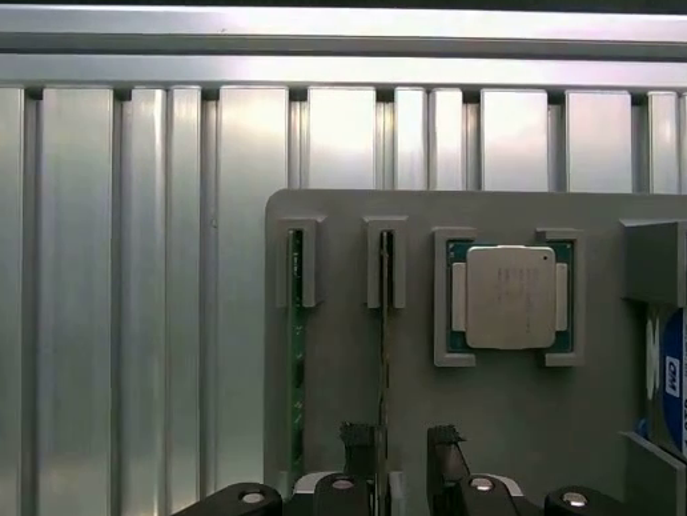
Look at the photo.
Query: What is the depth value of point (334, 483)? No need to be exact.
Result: 4 inches
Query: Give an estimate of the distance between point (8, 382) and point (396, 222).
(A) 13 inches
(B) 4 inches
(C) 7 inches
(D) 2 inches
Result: (C)
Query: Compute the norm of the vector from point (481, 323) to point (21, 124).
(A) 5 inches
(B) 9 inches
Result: (B)
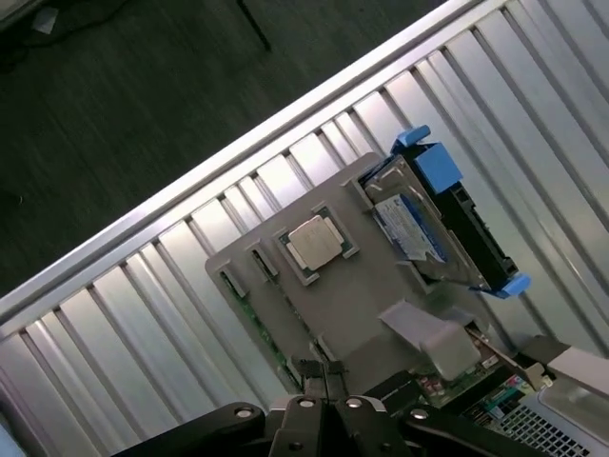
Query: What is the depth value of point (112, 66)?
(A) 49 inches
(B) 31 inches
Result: (A)
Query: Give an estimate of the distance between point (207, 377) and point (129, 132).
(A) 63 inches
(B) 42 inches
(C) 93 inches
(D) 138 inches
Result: (B)
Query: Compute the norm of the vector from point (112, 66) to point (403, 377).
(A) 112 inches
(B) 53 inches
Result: (B)
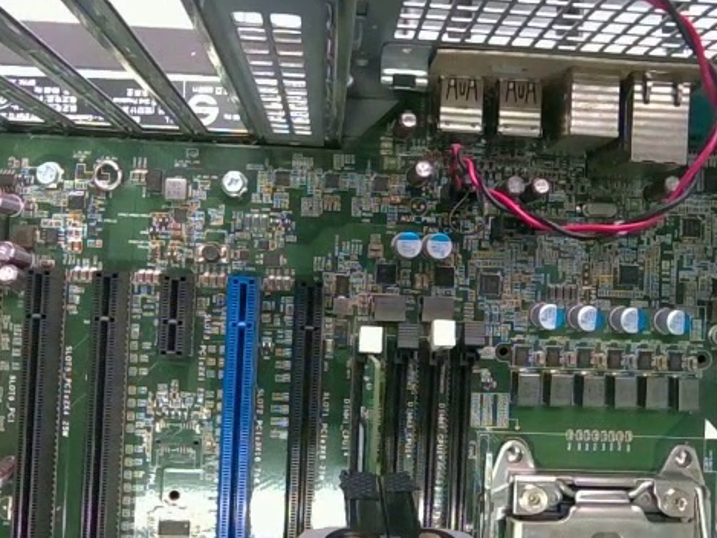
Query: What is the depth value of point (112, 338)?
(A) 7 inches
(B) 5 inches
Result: (A)
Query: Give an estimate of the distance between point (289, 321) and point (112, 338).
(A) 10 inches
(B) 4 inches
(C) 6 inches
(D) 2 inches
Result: (D)
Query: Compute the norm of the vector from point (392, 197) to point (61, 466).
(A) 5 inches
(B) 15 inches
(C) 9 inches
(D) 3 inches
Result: (A)
